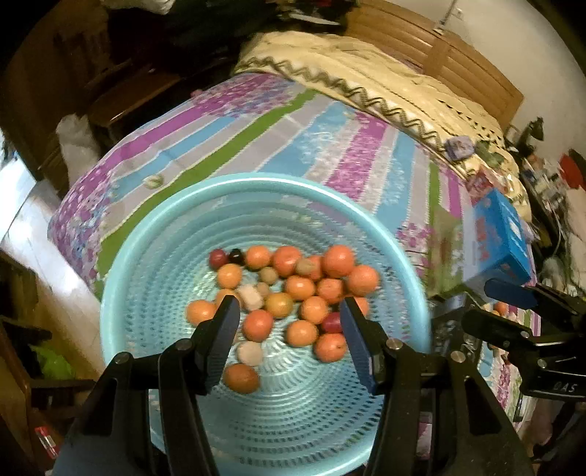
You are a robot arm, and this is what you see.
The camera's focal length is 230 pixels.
- Tell me the distance from the viewpoint to the cream quilt seen at <384, 81>. (Unit: cm)
- 70.3 centimeters
- Locate a striped floral sheet and estimate the distance from the camera (cm).
- <256, 121>, 48.2 centimeters
